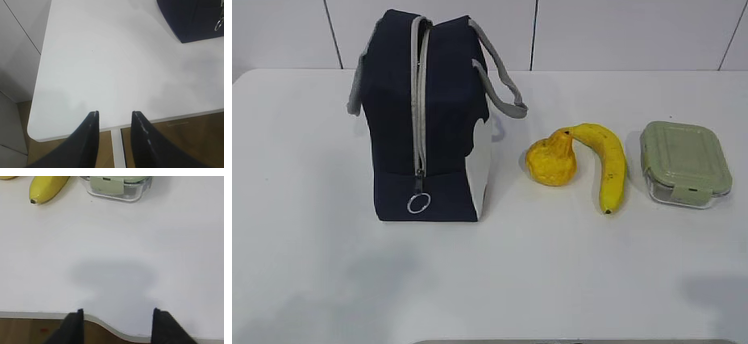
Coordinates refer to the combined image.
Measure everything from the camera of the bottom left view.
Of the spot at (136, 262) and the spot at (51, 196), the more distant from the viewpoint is the spot at (51, 196).
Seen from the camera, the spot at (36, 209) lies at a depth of 43.9cm.
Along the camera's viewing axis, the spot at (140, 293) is 34.9cm out.
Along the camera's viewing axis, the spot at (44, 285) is 36.3cm out.
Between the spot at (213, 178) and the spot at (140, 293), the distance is 23.5cm.
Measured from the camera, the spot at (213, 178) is 46.5cm away.
